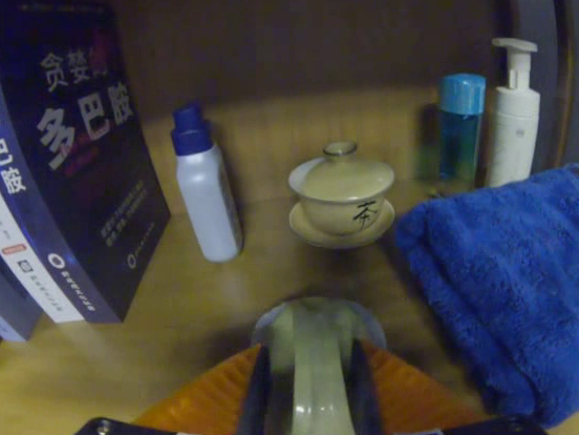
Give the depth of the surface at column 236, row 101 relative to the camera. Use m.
0.305

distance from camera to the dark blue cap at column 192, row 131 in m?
0.229

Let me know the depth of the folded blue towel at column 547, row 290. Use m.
0.130

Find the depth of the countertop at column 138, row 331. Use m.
0.219

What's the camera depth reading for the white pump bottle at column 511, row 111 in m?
0.244

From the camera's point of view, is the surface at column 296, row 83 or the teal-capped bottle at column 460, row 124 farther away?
surface at column 296, row 83

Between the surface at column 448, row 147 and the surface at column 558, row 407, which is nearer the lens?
surface at column 558, row 407

